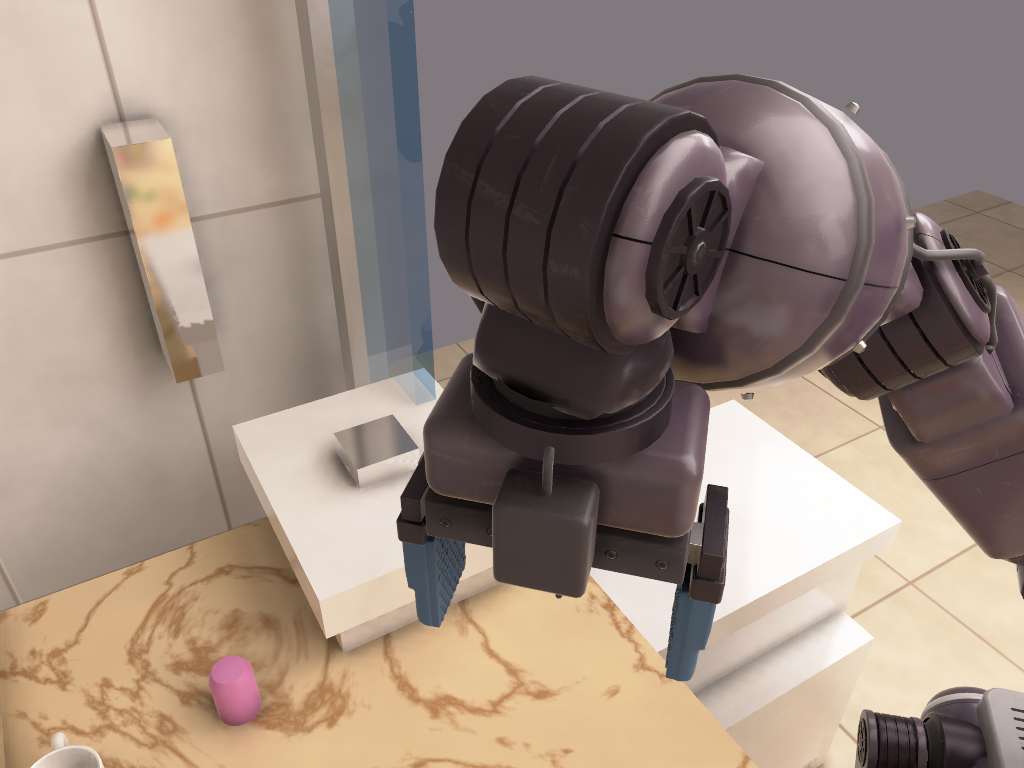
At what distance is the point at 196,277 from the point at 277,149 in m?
0.23

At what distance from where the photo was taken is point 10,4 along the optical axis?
950 mm

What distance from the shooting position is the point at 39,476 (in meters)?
1.26

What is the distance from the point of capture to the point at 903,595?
215.3cm

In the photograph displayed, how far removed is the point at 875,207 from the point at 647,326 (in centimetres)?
12.1

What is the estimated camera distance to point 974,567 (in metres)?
2.24

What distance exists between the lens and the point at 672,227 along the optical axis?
20.7cm

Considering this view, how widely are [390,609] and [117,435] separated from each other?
65.2cm

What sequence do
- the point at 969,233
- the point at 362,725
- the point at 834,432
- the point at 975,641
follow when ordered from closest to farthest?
the point at 362,725, the point at 975,641, the point at 834,432, the point at 969,233

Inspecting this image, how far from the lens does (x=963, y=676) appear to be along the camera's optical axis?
1.95m

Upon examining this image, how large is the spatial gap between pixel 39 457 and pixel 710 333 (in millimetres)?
1246

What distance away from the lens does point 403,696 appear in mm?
878

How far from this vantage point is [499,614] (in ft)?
3.18

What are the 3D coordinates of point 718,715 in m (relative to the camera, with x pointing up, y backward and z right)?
(-0.570, -1.394, 0.355)

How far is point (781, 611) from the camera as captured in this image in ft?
4.74

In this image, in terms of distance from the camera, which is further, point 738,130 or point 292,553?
point 292,553

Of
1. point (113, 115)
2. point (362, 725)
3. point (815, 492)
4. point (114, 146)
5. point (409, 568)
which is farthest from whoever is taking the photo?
point (815, 492)

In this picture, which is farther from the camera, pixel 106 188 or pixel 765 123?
pixel 106 188

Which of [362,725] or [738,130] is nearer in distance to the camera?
[738,130]

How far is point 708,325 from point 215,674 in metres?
0.72

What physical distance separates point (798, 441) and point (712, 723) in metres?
1.99

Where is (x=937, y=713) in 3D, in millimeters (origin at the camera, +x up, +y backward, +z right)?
(-510, -1255, 659)

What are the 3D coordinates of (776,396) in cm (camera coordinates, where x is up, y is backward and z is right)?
(-4.5, -290.1, 94.6)
